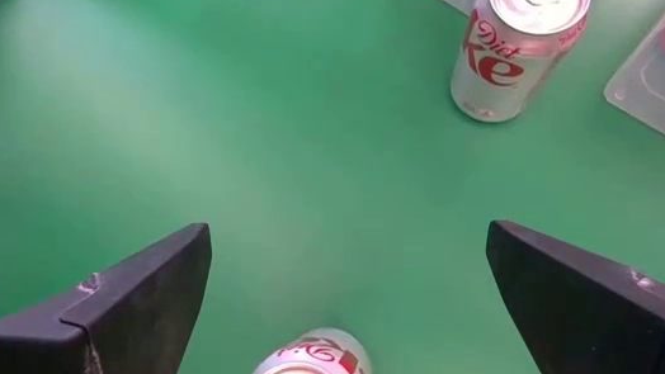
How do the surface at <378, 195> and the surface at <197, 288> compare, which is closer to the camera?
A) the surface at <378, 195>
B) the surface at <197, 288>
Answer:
B
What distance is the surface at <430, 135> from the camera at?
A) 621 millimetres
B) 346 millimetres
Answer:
B
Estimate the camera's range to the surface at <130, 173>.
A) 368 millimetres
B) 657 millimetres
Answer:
A
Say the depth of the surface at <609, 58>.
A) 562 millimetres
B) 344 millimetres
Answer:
B
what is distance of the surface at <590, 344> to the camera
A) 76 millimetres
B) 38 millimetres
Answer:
A
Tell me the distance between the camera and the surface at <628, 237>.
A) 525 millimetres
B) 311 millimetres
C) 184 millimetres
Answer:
B
